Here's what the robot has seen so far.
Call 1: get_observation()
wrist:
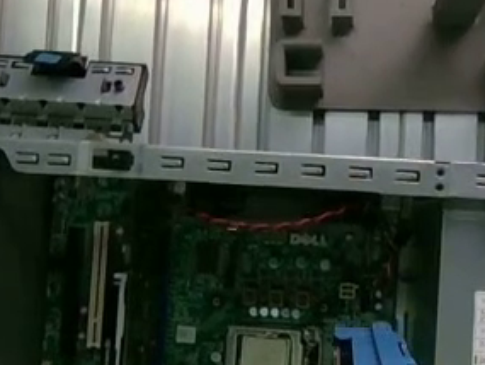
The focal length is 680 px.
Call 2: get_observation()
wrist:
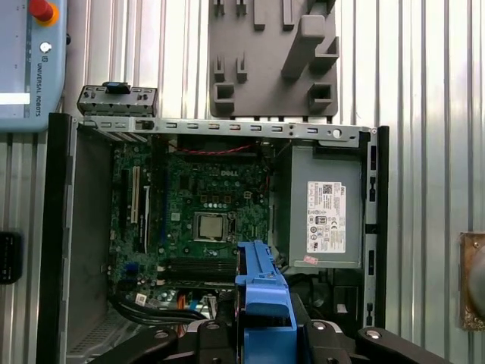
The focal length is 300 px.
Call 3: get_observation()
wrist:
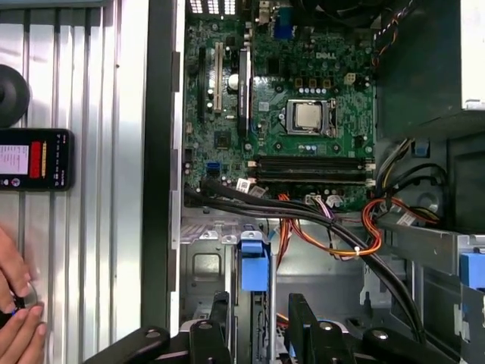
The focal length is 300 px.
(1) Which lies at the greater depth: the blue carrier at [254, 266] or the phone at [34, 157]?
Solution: The phone.
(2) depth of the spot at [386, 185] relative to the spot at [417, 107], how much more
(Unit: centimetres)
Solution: 7 cm.
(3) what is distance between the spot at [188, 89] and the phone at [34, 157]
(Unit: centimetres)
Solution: 21 cm.
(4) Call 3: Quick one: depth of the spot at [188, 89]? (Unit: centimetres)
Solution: 38 cm.
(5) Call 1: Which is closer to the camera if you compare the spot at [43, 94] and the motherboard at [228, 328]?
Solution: The spot at [43, 94].
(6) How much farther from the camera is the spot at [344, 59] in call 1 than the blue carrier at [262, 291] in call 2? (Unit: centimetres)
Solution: 35 cm.
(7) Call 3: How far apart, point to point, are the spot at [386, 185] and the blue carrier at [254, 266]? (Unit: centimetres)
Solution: 24 cm.
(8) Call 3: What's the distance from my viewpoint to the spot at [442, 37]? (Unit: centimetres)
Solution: 27 cm.
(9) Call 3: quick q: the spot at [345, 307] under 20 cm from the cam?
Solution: No.
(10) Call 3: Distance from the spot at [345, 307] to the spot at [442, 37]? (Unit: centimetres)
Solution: 33 cm.
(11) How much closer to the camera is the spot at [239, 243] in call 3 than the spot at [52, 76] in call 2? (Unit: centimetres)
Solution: 19 cm.
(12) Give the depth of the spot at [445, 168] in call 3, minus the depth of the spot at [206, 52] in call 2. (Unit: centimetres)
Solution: -9 cm.
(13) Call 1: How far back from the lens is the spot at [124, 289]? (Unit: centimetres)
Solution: 41 cm.
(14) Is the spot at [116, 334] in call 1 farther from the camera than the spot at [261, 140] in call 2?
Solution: Yes.
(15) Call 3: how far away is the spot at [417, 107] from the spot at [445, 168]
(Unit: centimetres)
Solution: 14 cm.
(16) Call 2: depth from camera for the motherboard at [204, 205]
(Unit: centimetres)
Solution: 46 cm.
